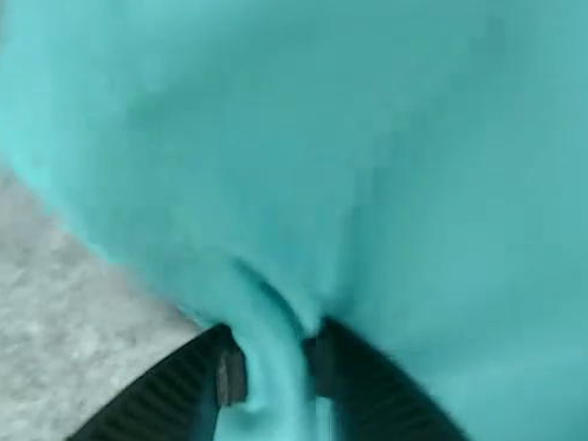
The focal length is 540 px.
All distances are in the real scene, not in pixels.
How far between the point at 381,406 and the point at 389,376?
0.010 meters

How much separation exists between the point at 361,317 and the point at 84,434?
7.6 centimetres

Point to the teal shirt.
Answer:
(372,149)

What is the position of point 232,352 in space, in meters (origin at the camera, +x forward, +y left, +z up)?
(0.122, 0.014, -0.030)

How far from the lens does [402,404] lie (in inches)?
3.88

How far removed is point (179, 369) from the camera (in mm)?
109

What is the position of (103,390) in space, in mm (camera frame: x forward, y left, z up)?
(150, 54, -49)

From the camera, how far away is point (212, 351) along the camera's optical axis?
117mm

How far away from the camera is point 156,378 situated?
0.105 m

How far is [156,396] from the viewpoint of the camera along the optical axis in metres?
0.100

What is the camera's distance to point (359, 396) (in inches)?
4.01

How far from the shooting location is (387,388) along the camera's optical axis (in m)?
0.104

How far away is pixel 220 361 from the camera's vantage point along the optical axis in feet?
0.384
